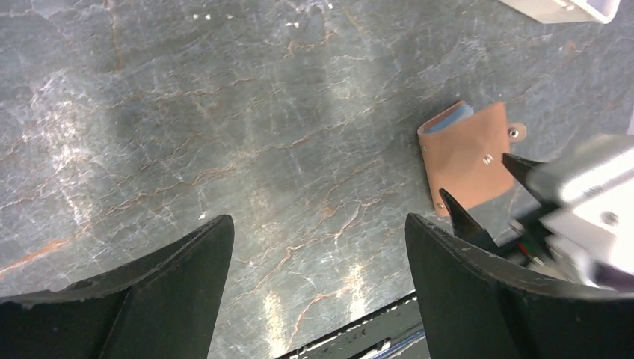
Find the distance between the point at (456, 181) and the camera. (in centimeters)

32.1

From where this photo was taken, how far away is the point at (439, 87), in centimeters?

31.4

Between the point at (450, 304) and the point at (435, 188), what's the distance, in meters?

0.247

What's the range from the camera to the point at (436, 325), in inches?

4.3

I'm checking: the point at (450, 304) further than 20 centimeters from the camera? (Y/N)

N.

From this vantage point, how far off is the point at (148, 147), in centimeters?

20.3

